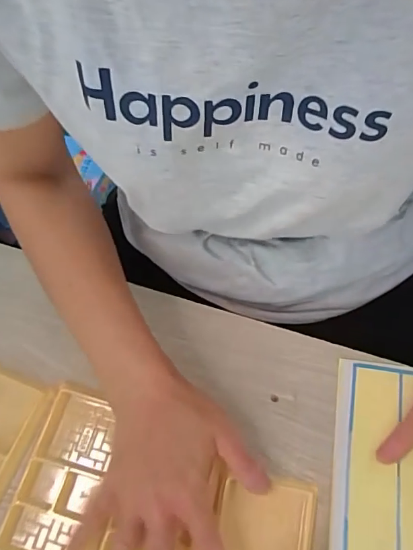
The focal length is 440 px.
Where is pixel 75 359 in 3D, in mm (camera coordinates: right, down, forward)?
(-118, 77, 426)

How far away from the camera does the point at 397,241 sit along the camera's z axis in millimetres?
390

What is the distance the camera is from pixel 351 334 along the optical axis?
449 millimetres

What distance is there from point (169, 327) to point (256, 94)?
10.22 inches

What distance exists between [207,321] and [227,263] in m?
0.062

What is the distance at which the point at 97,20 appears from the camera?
0.189m

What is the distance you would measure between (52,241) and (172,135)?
0.576ft

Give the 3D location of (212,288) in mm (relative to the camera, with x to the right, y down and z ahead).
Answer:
(8, 12, 444)

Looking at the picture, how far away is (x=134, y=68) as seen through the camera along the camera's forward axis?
20.2 cm

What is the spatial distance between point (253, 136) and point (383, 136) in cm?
6.6

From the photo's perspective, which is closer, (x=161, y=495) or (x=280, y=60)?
(x=280, y=60)

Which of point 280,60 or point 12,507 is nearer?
point 280,60

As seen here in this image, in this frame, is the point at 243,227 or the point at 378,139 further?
the point at 243,227

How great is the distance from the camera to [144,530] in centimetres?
33.7

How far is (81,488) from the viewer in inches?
15.12

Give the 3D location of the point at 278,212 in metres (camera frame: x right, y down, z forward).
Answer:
(0.045, -0.039, 0.265)

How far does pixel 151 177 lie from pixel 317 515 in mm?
289

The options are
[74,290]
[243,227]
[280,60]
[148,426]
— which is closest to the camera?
[280,60]

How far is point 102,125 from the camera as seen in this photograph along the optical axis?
230 mm

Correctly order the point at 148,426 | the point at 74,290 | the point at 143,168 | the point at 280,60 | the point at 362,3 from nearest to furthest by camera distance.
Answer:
1. the point at 362,3
2. the point at 280,60
3. the point at 143,168
4. the point at 148,426
5. the point at 74,290

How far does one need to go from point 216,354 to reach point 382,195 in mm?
223

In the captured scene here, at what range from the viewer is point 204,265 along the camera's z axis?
41.8 centimetres

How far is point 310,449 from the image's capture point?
0.368 metres
